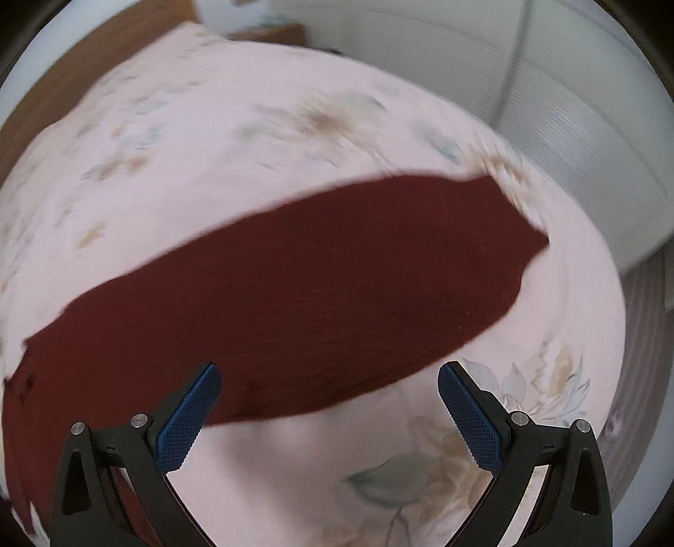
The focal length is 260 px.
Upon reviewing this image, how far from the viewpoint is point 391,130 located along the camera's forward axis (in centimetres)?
25.1

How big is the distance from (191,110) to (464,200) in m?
0.429

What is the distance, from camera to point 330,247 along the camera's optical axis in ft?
0.628

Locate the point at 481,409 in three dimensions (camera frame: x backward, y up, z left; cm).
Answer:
(-7.1, -4.1, -5.0)

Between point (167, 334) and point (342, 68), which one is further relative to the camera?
point (342, 68)

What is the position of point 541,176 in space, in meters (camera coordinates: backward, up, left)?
(-0.239, 0.148, -0.277)

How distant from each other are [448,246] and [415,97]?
26.4cm

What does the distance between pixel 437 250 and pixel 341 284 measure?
3.10 inches

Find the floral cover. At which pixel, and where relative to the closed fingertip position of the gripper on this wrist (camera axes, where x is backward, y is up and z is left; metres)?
[210, 147], offset (-0.127, 0.205, 0.147)

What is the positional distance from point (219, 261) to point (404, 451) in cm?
19.2

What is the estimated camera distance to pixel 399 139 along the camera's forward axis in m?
0.244

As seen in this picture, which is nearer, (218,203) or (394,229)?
(394,229)

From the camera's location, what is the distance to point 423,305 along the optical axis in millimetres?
174

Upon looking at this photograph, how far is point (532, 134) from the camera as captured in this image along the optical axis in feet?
1.916

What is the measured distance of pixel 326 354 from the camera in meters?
0.165

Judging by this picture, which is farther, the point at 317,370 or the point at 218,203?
the point at 218,203

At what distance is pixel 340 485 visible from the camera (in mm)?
134

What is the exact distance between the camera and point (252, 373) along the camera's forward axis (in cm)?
16.0
